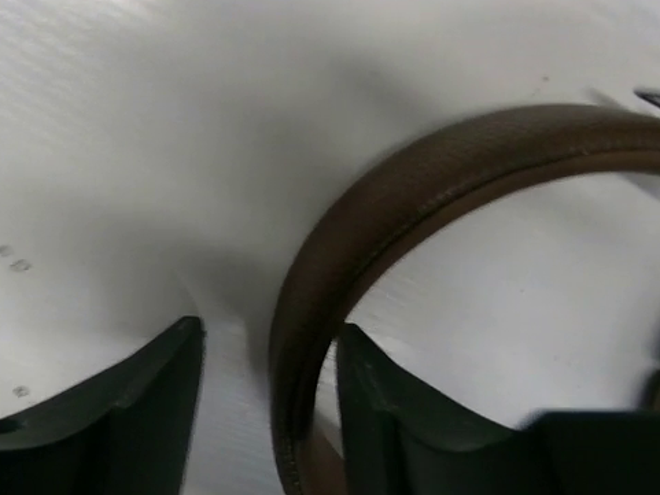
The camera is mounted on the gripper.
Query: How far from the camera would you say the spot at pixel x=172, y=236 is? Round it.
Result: 14 cm
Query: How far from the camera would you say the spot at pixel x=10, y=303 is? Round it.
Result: 13 cm
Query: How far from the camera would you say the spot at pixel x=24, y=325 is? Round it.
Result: 13 cm
